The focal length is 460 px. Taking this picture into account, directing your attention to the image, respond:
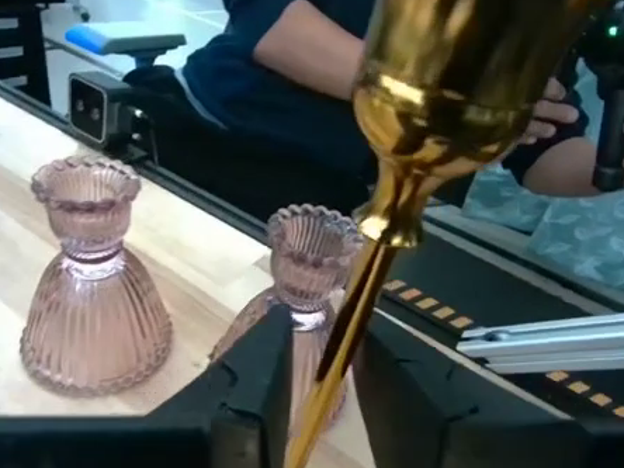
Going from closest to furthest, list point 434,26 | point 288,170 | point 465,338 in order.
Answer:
1. point 434,26
2. point 465,338
3. point 288,170

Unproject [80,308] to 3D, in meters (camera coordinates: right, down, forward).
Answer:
(-0.095, 0.030, 0.179)

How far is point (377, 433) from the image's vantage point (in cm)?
8.6

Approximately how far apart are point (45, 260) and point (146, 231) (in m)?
0.062

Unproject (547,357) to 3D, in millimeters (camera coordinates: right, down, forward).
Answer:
(125, 66, 248)

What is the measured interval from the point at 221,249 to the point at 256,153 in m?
0.419

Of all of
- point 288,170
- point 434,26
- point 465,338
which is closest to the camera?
point 434,26

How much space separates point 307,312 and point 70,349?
10.0 cm

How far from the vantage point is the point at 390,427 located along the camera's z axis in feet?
0.259

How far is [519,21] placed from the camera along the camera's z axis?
0.054 meters

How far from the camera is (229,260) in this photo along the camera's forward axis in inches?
11.07

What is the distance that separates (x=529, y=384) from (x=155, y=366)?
196mm

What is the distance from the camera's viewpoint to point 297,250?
0.170 meters

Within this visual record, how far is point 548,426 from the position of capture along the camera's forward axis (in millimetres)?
41

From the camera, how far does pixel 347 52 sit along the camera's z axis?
2.012 ft

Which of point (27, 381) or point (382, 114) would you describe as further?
point (27, 381)

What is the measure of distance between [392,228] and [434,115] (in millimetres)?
19

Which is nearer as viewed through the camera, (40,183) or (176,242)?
(40,183)

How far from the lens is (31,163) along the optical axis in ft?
1.041

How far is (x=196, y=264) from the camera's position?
0.270m

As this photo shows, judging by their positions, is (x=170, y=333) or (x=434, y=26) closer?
(x=434, y=26)

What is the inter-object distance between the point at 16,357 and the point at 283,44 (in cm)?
54.1

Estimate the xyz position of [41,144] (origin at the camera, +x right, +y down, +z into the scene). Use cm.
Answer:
(-21.1, -7.0, 34.1)
